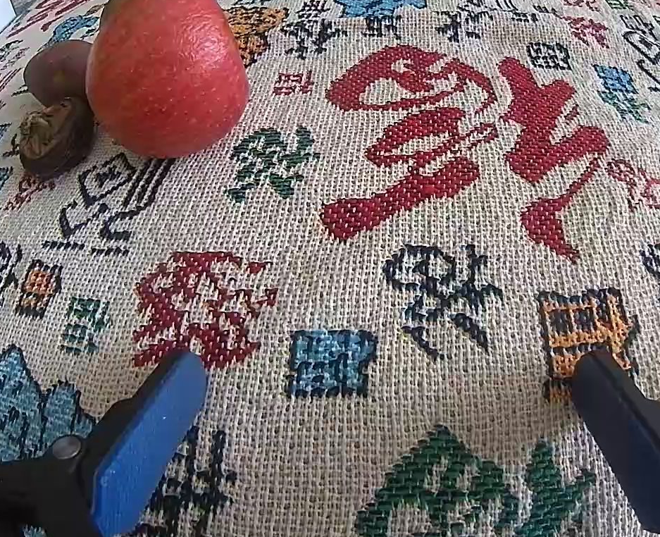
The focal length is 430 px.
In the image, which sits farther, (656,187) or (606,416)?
(656,187)

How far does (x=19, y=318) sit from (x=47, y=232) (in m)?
0.04

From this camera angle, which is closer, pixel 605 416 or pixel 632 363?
pixel 605 416

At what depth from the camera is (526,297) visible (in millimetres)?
120

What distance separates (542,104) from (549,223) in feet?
0.23

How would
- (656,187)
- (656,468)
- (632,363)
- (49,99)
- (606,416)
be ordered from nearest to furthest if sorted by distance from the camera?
(656,468), (606,416), (632,363), (656,187), (49,99)

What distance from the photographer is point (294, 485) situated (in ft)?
0.33

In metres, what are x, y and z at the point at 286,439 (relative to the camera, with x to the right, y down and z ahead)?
(-0.012, 0.045, 0.107)

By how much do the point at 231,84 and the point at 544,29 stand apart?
0.17 meters

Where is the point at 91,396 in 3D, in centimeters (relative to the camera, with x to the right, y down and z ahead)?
(-7.5, 4.1, 11.6)

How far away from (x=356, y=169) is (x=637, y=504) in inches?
5.30

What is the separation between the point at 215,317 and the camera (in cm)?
12.8

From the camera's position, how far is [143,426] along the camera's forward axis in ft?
0.27

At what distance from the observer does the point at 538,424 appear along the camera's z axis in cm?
10.0

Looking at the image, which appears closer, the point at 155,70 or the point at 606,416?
the point at 606,416

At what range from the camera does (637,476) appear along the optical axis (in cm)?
6.4

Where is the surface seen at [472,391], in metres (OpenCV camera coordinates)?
(0.037, 0.033, 0.108)

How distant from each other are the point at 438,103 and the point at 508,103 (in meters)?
0.03

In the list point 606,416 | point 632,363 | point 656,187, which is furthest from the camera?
point 656,187

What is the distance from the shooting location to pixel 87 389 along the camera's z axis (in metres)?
0.12

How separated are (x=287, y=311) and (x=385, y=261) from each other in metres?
0.03

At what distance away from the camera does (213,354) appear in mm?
122

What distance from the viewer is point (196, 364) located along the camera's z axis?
11.1 cm
